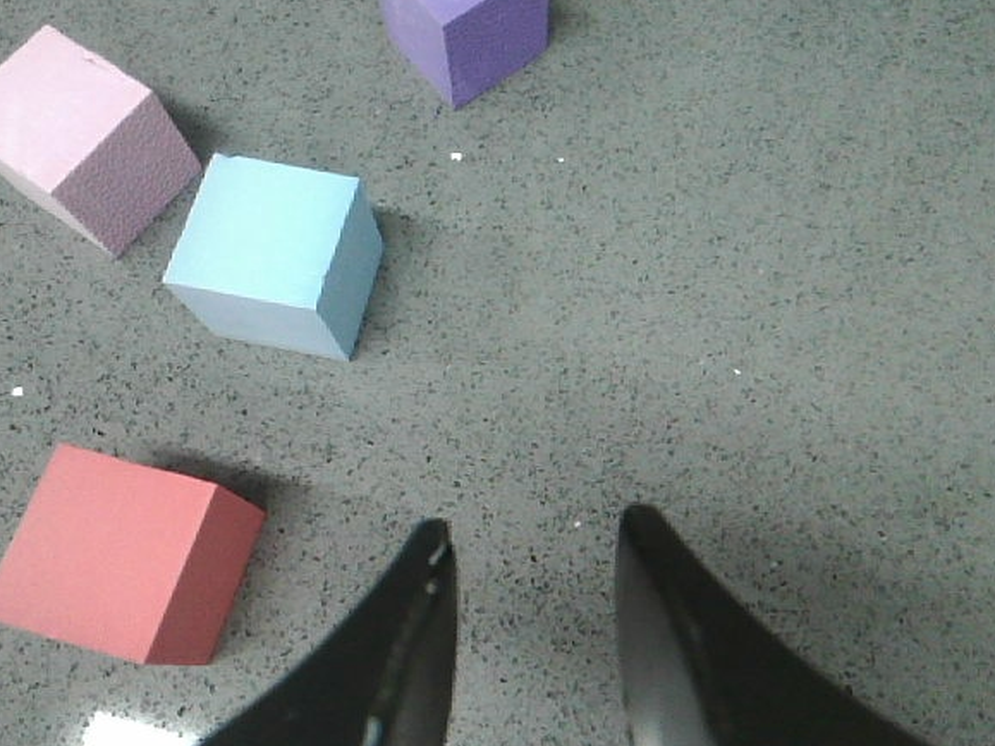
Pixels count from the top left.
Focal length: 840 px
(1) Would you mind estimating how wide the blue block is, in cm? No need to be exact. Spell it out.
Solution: Eight centimetres.
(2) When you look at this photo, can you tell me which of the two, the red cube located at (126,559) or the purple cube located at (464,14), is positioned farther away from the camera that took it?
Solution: The purple cube.
